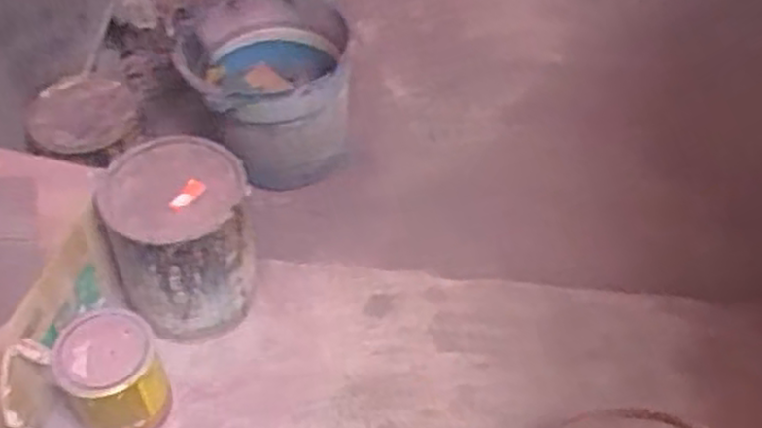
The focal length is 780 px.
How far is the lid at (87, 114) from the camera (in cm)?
104.4
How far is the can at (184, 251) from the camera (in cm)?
91.6
